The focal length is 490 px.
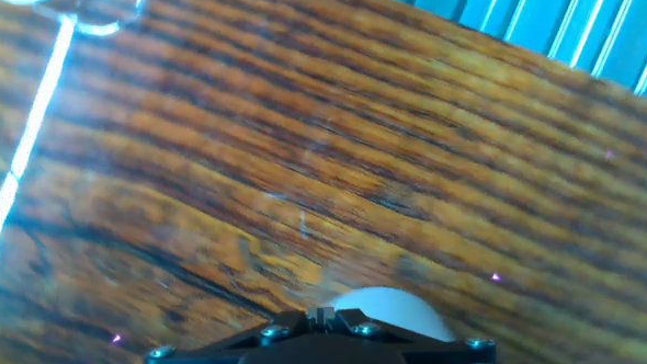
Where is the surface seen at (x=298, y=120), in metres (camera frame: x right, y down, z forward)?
(-0.020, -0.051, 0.409)

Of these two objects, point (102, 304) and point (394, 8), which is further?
point (102, 304)

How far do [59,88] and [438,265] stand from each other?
1.142 feet

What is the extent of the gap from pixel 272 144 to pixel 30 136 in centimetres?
20.4

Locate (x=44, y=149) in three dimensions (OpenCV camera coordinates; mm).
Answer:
(-235, -27, 422)

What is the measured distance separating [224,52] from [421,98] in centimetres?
16.5

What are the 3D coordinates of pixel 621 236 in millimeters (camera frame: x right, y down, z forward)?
(245, 45, 407)

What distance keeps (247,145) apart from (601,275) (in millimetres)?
314

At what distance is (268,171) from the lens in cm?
41.5

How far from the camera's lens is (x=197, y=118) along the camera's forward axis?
412mm

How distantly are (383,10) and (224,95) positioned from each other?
0.146 metres

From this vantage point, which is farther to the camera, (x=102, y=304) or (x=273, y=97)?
(x=102, y=304)

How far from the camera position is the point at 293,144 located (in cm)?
41.1

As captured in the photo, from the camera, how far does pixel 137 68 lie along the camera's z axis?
16.14 inches

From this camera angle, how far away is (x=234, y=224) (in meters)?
0.422

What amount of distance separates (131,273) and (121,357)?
78mm

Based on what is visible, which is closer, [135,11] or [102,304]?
[135,11]

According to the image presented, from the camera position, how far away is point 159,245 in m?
0.427

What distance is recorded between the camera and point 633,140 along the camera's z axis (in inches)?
15.65

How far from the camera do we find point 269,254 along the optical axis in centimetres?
42.4

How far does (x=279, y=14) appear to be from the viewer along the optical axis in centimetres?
39.9
